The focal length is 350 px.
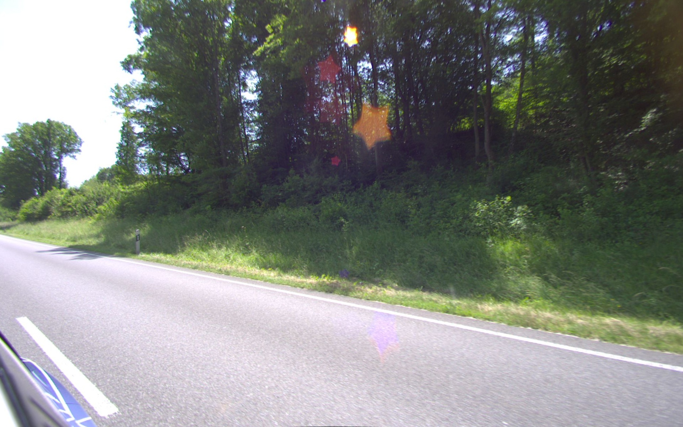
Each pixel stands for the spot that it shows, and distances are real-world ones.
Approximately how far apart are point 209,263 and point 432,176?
13.9 meters

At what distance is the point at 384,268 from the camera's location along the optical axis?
9.79 metres

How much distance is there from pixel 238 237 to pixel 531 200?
1253 cm

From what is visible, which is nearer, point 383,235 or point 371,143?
point 383,235

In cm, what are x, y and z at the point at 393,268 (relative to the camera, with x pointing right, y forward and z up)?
(165, 1016, -155)

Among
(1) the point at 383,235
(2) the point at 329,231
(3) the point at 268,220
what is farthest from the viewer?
(3) the point at 268,220

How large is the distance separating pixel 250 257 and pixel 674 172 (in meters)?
13.6

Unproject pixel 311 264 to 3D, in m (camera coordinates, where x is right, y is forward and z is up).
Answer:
(-0.82, 11.84, -1.71)

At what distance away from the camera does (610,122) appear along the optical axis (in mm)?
11966

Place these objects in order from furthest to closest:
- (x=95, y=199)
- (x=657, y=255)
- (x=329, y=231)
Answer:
(x=95, y=199), (x=329, y=231), (x=657, y=255)

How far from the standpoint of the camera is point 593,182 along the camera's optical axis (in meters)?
12.8

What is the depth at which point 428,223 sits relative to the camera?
12325mm

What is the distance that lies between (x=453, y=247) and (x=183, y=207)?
30.1 m

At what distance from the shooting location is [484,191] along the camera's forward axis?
15290mm

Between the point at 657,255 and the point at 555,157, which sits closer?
the point at 657,255

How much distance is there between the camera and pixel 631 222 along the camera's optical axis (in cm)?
896

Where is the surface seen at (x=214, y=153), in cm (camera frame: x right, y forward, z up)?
(-960, 2804, 449)

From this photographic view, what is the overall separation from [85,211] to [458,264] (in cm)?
4961

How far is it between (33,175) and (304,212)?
8510 centimetres

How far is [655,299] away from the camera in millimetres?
6647

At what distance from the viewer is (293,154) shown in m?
33.1

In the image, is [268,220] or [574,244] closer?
[574,244]

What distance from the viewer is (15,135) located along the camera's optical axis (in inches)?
2914
